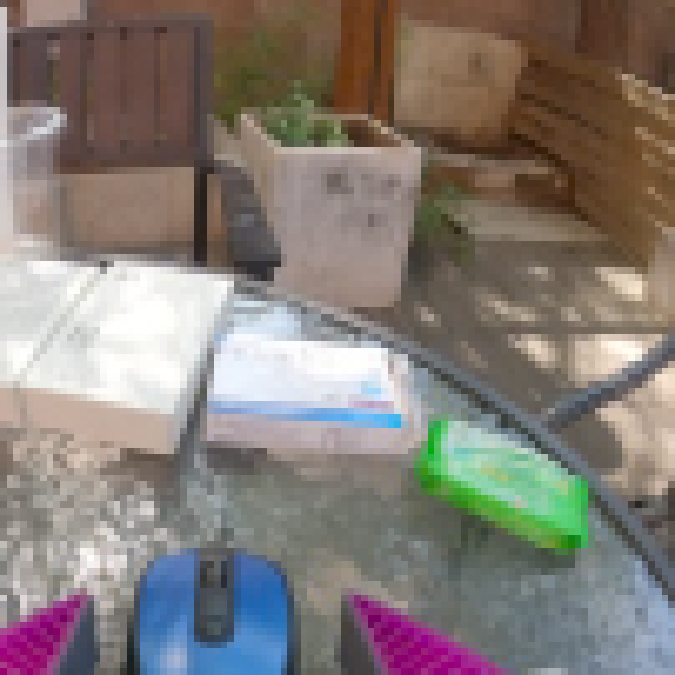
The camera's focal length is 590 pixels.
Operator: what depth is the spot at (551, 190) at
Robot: About 294.9 centimetres from the camera.
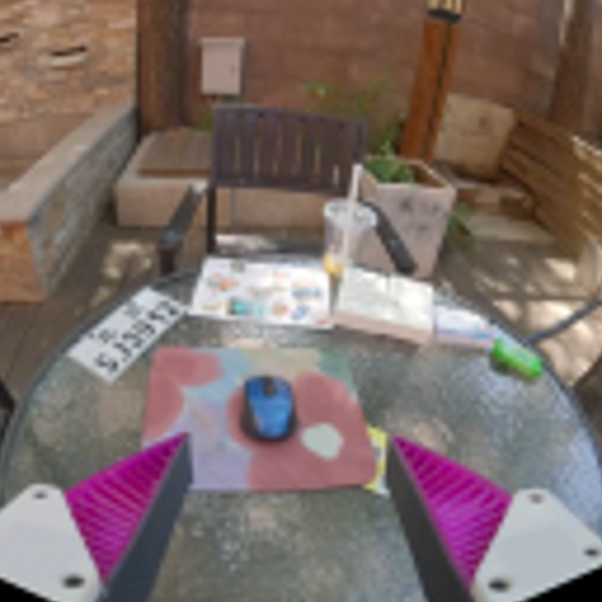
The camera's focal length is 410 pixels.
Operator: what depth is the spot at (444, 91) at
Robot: About 199.6 centimetres from the camera.
